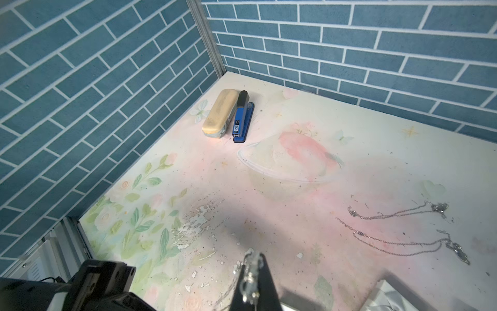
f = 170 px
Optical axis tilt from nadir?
37°
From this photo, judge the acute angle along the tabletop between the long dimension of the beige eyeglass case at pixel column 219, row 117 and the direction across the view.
66°
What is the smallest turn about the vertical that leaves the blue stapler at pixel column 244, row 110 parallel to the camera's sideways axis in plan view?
77°
